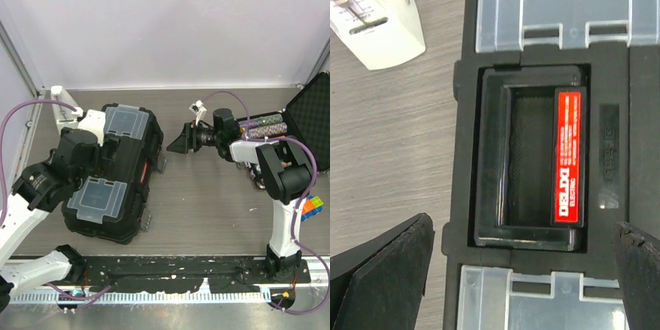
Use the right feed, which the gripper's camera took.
Are my fingertips within 0.2 m of the white block at (374, 25)? no
